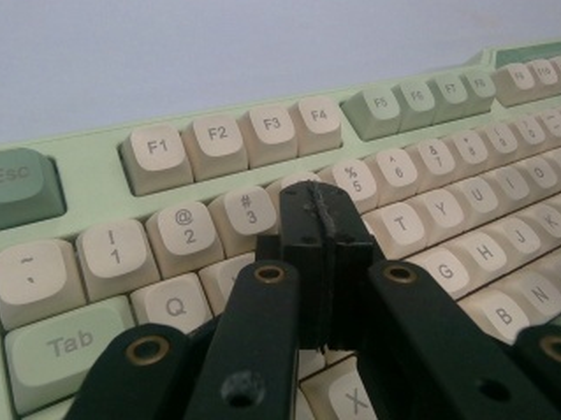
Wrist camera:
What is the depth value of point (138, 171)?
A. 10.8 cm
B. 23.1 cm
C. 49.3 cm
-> A
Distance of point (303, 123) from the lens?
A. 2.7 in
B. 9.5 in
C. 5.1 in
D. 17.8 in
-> C
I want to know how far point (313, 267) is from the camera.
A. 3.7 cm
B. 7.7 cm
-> B
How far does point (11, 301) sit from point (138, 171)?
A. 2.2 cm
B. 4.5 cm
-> B
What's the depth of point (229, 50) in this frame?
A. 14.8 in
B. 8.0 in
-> B
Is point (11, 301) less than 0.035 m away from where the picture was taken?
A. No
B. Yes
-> A
